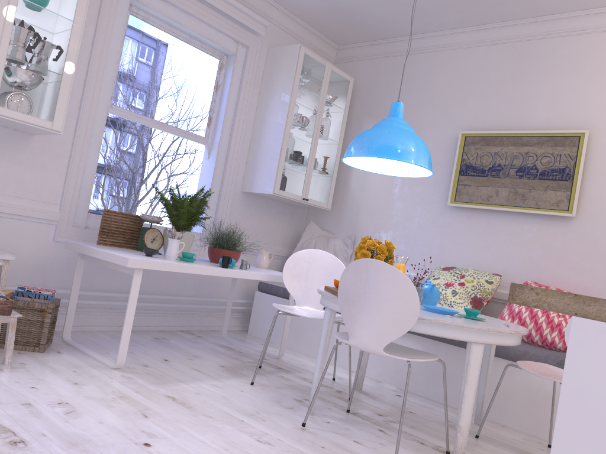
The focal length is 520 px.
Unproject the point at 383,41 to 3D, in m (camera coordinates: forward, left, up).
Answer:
(5.01, -0.77, 1.77)

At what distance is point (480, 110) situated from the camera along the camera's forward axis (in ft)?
14.3

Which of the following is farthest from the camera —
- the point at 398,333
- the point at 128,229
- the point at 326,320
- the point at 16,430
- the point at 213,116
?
the point at 213,116

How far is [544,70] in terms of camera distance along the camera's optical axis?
406cm

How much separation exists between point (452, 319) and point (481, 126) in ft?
7.76

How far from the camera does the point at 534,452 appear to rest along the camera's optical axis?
274cm

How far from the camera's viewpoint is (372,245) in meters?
2.90

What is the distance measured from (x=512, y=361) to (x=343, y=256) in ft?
6.77

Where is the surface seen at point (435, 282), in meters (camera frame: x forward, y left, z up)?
(3.96, -1.00, -0.42)

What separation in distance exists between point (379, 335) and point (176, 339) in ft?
6.77

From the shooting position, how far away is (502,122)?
13.8ft

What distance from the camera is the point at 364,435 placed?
2529 millimetres

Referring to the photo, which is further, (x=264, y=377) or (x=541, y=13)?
(x=541, y=13)

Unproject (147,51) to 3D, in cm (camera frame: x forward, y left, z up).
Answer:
(400, 118, 134)

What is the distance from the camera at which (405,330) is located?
2.27 m

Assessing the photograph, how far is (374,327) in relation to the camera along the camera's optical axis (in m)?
2.32

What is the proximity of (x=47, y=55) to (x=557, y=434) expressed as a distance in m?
3.04

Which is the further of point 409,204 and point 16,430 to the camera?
point 409,204

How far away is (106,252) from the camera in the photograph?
2.93 metres

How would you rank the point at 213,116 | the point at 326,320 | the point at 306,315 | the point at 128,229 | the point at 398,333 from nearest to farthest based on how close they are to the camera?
the point at 398,333, the point at 326,320, the point at 306,315, the point at 128,229, the point at 213,116

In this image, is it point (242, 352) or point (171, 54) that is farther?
point (171, 54)

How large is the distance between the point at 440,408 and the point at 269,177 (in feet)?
7.45

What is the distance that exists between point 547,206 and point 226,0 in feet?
9.61
